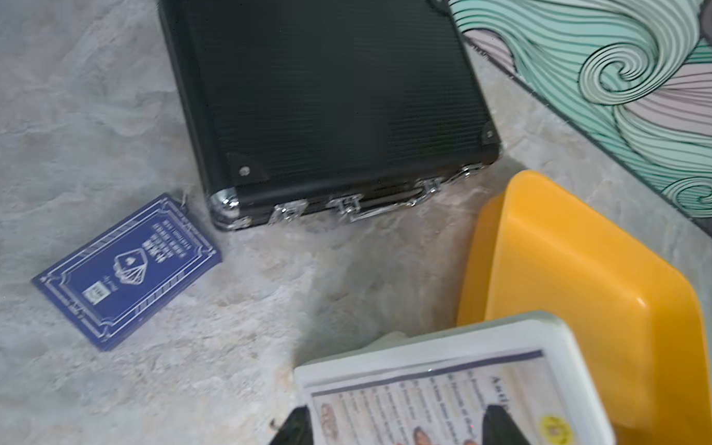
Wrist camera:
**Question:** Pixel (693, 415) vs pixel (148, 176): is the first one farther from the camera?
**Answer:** yes

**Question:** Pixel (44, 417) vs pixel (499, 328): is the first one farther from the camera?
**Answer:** yes

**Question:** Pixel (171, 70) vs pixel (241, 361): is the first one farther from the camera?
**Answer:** yes

